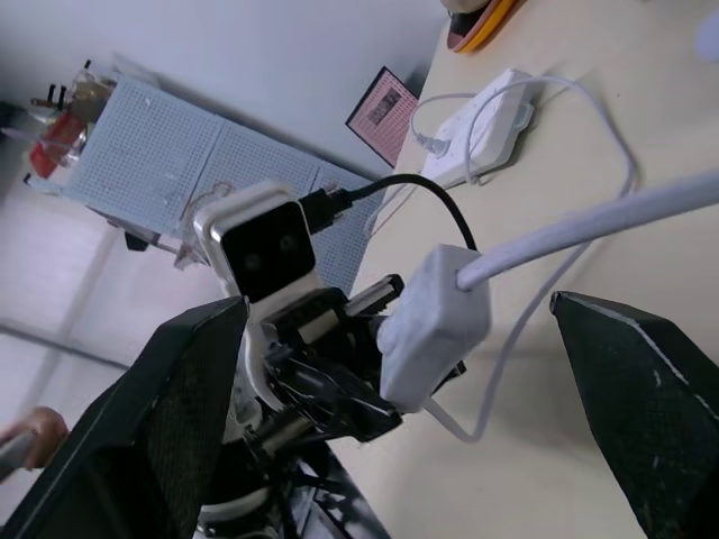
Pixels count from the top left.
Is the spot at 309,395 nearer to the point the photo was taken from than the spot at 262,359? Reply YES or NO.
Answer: YES.
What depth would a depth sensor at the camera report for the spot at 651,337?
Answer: 7.0 cm.
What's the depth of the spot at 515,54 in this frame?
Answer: 48.1 cm.
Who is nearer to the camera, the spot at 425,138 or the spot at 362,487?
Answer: The spot at 362,487.
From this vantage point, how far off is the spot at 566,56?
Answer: 36.9 cm.
